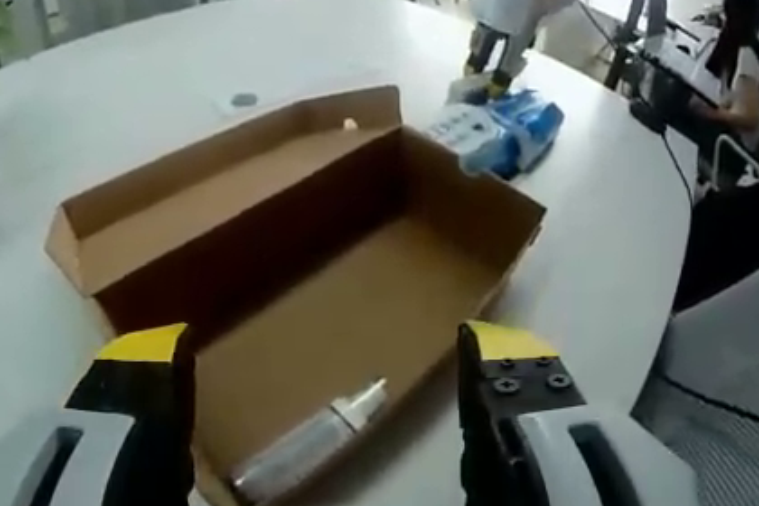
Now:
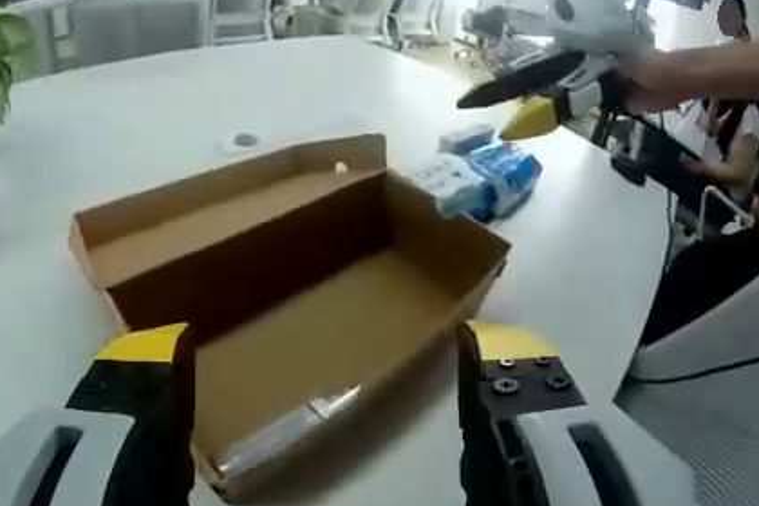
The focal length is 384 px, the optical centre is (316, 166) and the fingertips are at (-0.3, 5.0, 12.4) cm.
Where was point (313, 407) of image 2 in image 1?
[334, 408]
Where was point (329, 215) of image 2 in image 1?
[342, 181]
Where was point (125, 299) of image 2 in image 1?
[115, 302]
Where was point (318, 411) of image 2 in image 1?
[340, 411]
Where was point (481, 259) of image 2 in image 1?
[514, 224]
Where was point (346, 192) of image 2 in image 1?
[358, 154]
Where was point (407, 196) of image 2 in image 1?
[427, 154]
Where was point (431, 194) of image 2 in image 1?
[452, 151]
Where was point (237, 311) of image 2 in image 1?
[246, 297]
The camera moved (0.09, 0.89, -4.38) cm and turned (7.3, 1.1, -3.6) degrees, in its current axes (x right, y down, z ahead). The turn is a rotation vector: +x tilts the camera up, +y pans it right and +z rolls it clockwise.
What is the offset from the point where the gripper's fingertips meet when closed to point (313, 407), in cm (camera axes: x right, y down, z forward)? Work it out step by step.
Same point in image 1: (334, 408)
Lens distortion: noticeable, but triangulation still works here
Corrected for the turn = (334, 408) rotated by (-7.3, -1.1, 3.6) degrees = (310, 483)
Shift in y = 483 − 407 = 76 px
Pixels from centre = 483 − 166 = 317 px
Depth = (focal length × move down − pixels from centre × move ahead) / shift = (384 × 0.89 − 317 × (-4.38)) / 76 = (341.76 − (-1388.46)) / 76 = 1730.22 / 76 = 22.8 cm
Right of the camera ≈ -0.2 cm
Down from the camera ≈ 16.7 cm
From the fingertips = (right, down, depth) − fingertips = (-0.2, 16.7, 22.8) − (-0.3, 5.0, 12.4) = (0.1, 11.7, 10.4) cm
Between the fingers? no
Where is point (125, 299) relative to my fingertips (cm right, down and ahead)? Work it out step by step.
Same point in image 1: (115, 302)
Lens distortion: noticeable, but triangulation still works here
Corrected for the turn = (115, 302) rotated by (-7.3, -1.1, 3.6) degrees = (84, 347)
Shift in y = 347 − 299 = 48 px
Pixels from centre = 347 − 166 = 181 px
Depth = (focal length × move down − pixels from centre × move ahead) / shift = (384 × 0.89 − 181 × (-4.38)) / 48 = (341.76 − (-792.78)) / 48 = 1134.54 / 48 = 23.6 cm
Right of the camera ≈ -13.5 cm
Down from the camera ≈ 9.4 cm
From the fingertips = (right, down, depth) − fingertips = (-13.5, 9.4, 23.6) − (-0.3, 5.0, 12.4) = (-13.2, 4.4, 11.2) cm
Between the fingers? no
